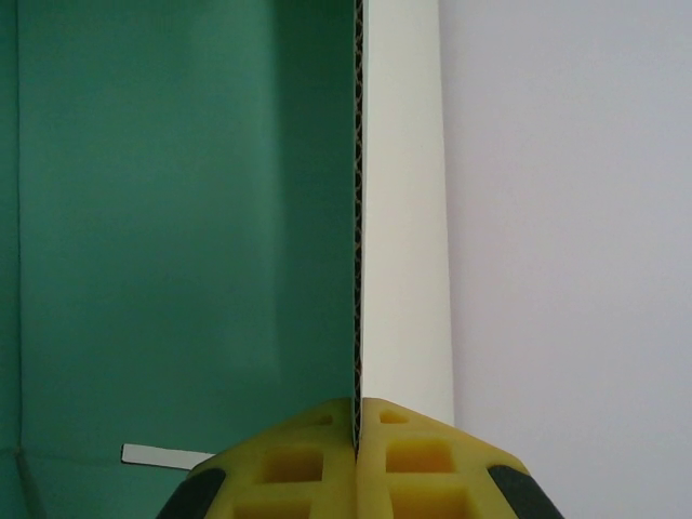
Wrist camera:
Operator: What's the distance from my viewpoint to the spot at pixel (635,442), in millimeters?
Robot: 471 mm
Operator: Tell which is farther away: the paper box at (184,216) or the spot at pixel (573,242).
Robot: the spot at pixel (573,242)
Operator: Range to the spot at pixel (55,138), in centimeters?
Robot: 11.6 cm
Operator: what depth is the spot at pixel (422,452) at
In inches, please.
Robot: 2.8 in
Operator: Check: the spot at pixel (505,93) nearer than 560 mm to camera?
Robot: yes
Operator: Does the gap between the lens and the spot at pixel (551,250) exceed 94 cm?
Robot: no
